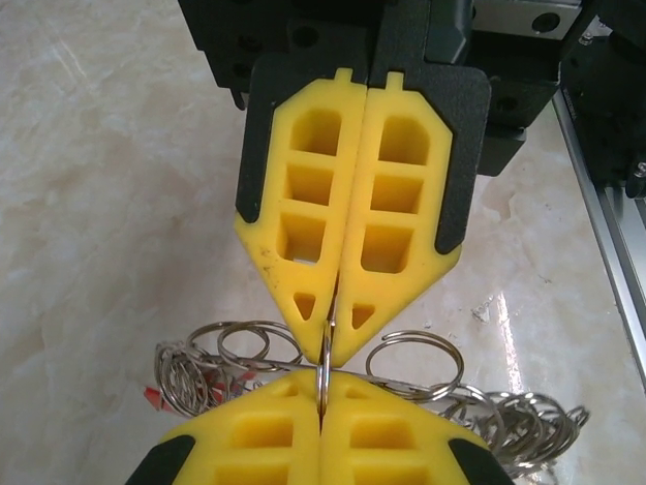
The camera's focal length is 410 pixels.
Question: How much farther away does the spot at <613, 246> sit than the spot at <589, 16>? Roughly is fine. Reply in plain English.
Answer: My estimate is 23 centimetres.

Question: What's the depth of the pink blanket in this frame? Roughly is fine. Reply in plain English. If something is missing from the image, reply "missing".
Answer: missing

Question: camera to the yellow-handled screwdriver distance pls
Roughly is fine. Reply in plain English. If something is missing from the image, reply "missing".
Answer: missing

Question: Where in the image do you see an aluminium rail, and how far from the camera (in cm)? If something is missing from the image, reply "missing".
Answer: <615, 254>, 33 centimetres

